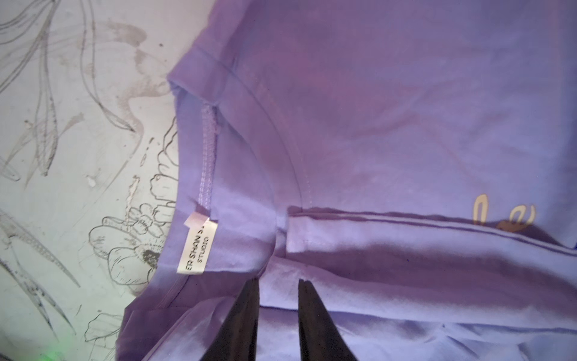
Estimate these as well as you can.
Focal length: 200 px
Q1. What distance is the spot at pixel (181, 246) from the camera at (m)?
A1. 0.136 metres

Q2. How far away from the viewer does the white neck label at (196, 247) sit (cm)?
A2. 13.7 centimetres

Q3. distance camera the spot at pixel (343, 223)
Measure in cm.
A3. 12.6 centimetres

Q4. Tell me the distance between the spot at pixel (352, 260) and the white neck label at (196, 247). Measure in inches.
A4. 4.1 inches

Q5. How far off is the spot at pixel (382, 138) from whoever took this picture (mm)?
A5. 113 millimetres

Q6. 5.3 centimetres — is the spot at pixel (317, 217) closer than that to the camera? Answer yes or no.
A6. no

